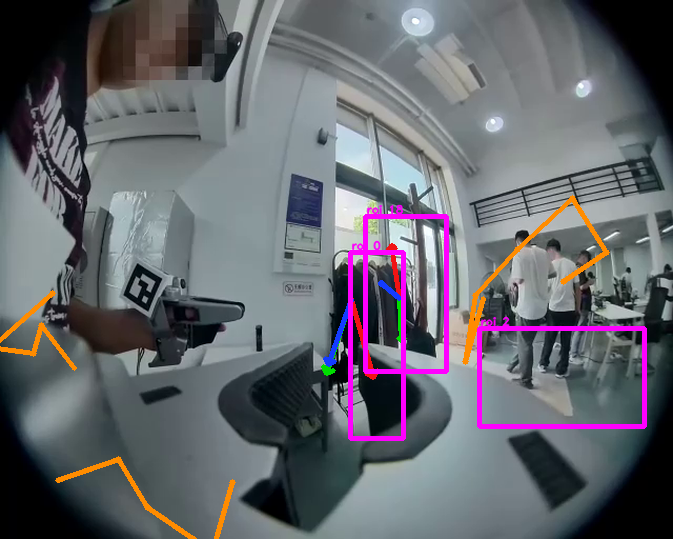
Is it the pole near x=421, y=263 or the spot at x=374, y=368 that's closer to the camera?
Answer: the spot at x=374, y=368
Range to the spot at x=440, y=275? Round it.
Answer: about 2.8 m
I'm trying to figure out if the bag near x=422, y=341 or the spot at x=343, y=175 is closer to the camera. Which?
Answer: the bag near x=422, y=341
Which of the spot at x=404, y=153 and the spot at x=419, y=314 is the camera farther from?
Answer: the spot at x=404, y=153
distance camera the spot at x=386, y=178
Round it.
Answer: about 2.4 m
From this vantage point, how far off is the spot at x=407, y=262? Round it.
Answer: about 1.8 m
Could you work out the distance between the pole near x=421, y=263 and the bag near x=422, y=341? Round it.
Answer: about 0.3 m
